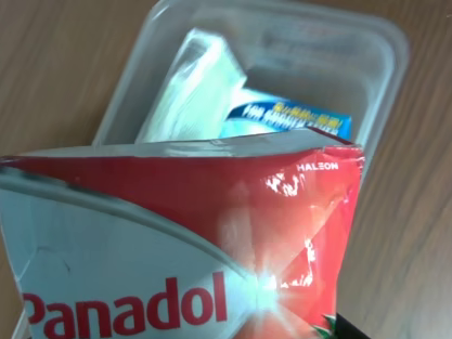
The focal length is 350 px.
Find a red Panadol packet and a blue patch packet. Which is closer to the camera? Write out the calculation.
Red Panadol packet: at (176, 238), depth ≈ 5.8 cm
Blue patch packet: at (265, 114), depth ≈ 22.5 cm
Comparison: 5.8 < 22.5
Answer: red Panadol packet
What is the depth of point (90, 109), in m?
0.322
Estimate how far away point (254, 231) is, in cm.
6.1
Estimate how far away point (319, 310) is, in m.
0.068
